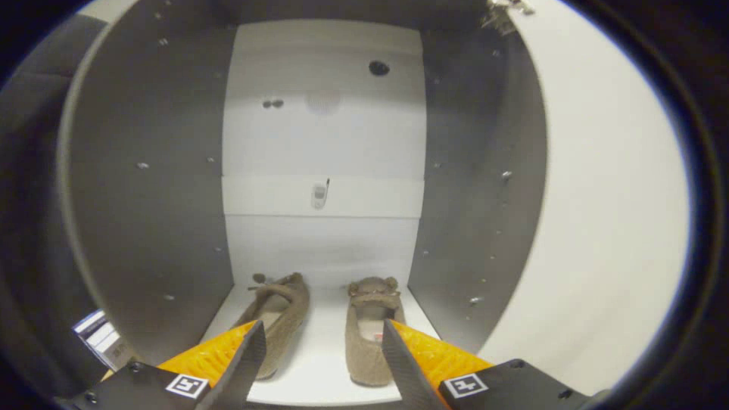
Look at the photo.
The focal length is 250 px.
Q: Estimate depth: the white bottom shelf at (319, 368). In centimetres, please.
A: 22.8
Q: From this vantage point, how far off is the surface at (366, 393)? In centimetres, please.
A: 19.3
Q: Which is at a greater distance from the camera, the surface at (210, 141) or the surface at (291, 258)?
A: surface at (291, 258)
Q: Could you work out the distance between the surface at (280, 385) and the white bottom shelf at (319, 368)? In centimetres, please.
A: 5.5
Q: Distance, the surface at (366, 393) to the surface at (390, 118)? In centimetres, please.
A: 45.8
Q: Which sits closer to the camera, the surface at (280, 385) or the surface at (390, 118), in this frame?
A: surface at (280, 385)
